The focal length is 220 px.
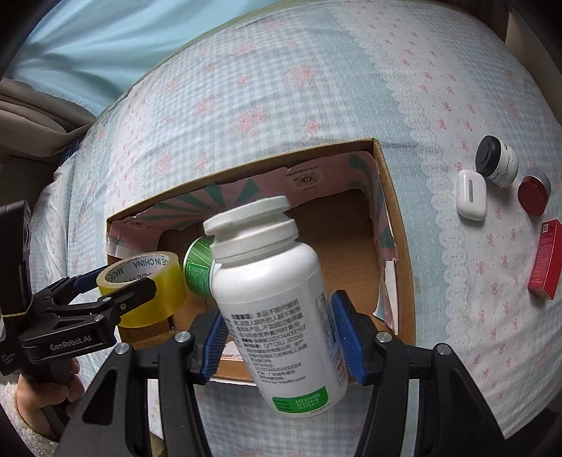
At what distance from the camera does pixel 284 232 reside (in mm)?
81

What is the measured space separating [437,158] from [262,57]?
1.034 ft

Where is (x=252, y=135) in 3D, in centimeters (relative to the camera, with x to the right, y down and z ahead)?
(-3.9, -14.0, 26.0)

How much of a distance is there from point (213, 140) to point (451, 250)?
1.122 ft

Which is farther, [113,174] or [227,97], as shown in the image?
[113,174]

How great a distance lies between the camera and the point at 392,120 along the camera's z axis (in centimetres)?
20.5

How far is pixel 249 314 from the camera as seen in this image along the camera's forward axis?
7.5cm

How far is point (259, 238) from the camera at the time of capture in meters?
0.078

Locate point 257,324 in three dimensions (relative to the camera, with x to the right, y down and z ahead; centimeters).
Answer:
(-0.9, 3.1, 7.5)

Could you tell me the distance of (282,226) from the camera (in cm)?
8.1

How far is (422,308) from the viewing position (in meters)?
0.191

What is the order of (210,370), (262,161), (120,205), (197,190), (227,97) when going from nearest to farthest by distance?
(210,370) < (262,161) < (197,190) < (227,97) < (120,205)

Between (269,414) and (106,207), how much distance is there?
0.522m

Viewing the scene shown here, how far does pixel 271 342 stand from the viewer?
0.075 metres

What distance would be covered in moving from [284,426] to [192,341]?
0.863 ft

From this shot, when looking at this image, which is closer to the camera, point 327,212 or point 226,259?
point 226,259

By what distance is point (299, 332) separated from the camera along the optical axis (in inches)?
2.98

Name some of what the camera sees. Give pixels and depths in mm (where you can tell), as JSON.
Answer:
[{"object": "black-lidded jar", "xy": [497, 165]}, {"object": "blue drape", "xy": [88, 35]}, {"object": "red carton", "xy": [546, 258]}, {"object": "white earbud case", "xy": [471, 195]}, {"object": "tape roll", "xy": [167, 293], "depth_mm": 162}, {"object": "small red jar", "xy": [534, 192]}]
